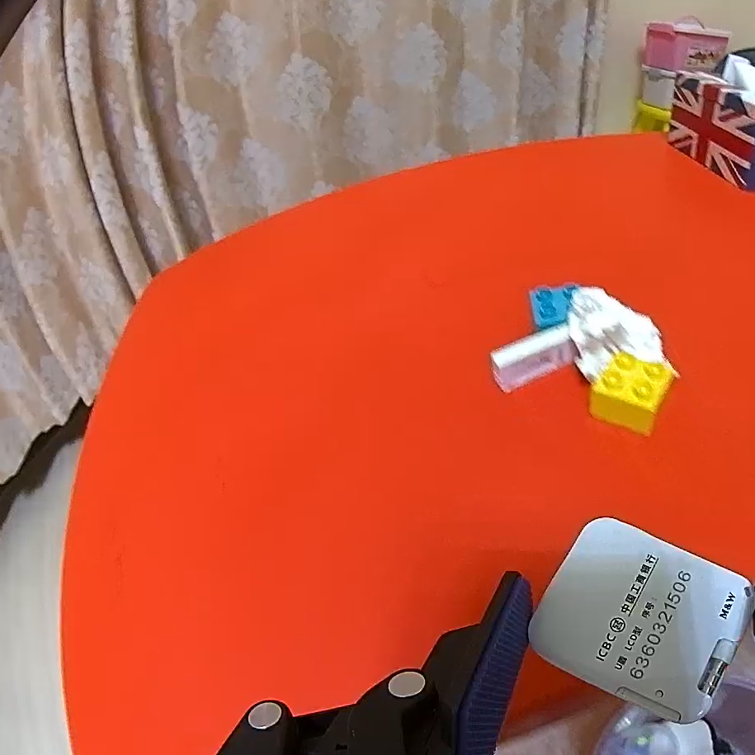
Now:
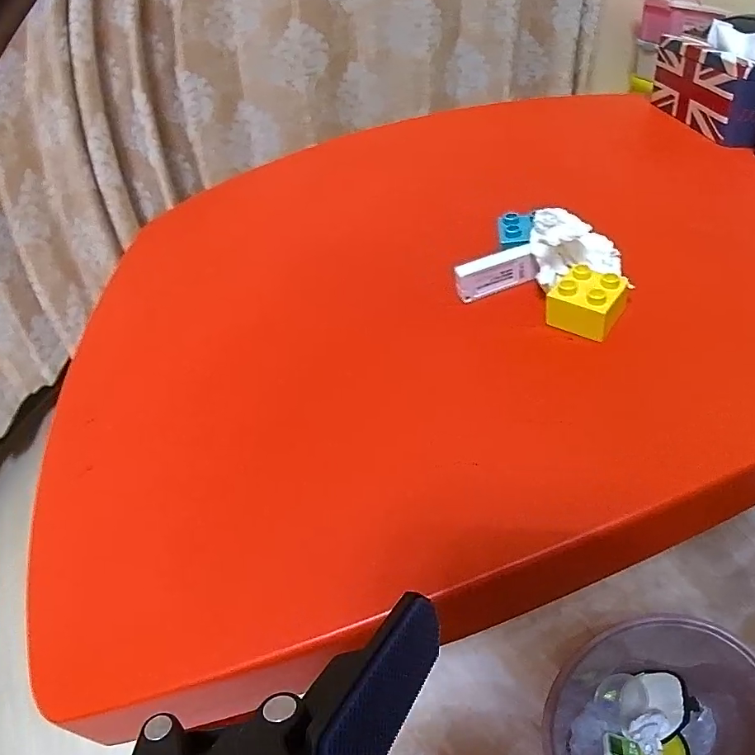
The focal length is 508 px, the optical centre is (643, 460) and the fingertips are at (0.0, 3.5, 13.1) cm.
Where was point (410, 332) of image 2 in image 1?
[451, 424]
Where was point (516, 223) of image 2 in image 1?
[549, 300]
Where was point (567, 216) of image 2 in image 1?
[606, 299]
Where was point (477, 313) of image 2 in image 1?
[518, 402]
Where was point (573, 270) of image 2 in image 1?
[616, 358]
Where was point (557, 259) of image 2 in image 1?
[600, 348]
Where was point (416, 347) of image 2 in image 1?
[459, 443]
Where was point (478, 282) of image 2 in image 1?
[517, 370]
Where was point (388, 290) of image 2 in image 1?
[422, 374]
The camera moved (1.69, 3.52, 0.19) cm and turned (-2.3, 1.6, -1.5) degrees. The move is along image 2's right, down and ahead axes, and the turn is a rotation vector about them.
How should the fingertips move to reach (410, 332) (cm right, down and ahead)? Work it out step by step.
Same point in image 1: (451, 424)
Lens distortion: too large to triangulate
Depth ≈ 23.2 cm
Right of the camera ≈ -11.8 cm
Down from the camera ≈ -6.5 cm
Offset = (right, down, depth) − fingertips = (-11.8, -6.5, 23.2) − (0.0, 3.5, 13.1) = (-11.8, -10.0, 10.1) cm
Would the fingertips close on that exact spot? no
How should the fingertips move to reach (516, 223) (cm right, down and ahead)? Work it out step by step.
Same point in image 1: (549, 300)
Lens distortion: too large to triangulate
Depth ≈ 26.7 cm
Right of the camera ≈ -7.5 cm
Down from the camera ≈ -13.9 cm
Offset = (right, down, depth) − fingertips = (-7.5, -13.9, 26.7) − (0.0, 3.5, 13.1) = (-7.5, -17.4, 13.6) cm
Would the fingertips close on that exact spot? no
